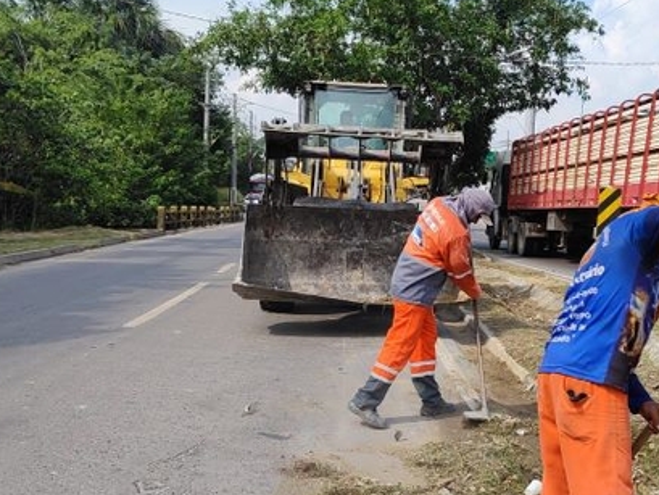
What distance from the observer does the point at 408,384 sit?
24.6ft

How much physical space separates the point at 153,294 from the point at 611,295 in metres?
10.0

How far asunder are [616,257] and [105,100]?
3484 cm

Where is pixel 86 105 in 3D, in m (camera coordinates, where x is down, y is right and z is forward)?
(-5.08, -8.72, 33.06)

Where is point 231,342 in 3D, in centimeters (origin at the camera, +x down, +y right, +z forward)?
(95, -97, 892)

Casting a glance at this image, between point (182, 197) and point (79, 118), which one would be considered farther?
point (182, 197)

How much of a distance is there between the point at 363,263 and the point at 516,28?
54.7ft

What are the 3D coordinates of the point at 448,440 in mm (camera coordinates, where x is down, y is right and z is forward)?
(1241, 765, 5654)

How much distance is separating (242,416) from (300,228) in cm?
397

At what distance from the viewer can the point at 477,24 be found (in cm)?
2298

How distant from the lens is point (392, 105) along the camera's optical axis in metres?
13.2

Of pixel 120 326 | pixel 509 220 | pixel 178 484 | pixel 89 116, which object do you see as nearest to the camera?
pixel 178 484

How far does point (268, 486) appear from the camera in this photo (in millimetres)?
4693

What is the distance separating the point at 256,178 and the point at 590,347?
9916mm

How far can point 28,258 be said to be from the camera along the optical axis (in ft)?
59.0

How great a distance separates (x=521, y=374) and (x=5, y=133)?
21822mm

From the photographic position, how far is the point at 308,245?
979cm

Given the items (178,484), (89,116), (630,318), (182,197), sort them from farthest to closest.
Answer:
(182,197)
(89,116)
(178,484)
(630,318)

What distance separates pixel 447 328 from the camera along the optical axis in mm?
10735

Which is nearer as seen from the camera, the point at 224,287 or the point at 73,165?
the point at 224,287

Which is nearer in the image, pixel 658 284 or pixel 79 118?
pixel 658 284

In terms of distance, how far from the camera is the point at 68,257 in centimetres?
1926

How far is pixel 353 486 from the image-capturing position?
469cm
